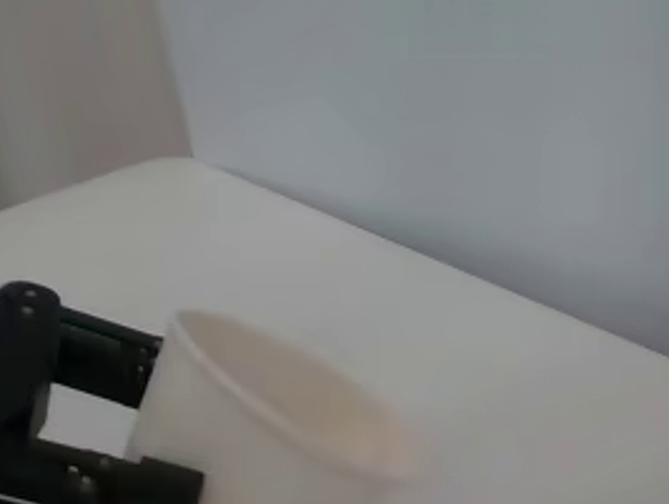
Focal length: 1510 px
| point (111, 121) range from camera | 1.427 metres. |
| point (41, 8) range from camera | 1.458 metres. |
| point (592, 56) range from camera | 0.598 metres. |
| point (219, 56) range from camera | 0.846 metres. |
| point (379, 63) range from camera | 0.721 metres. |
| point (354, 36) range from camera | 0.729 metres. |
